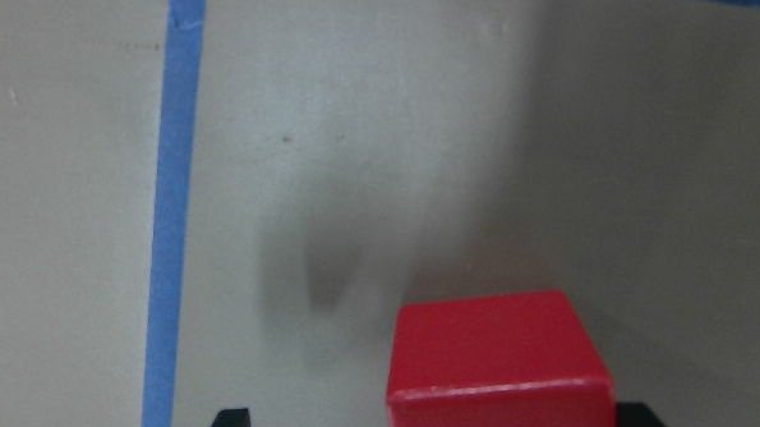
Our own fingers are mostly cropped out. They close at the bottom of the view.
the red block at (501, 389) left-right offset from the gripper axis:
right: 1.3 cm
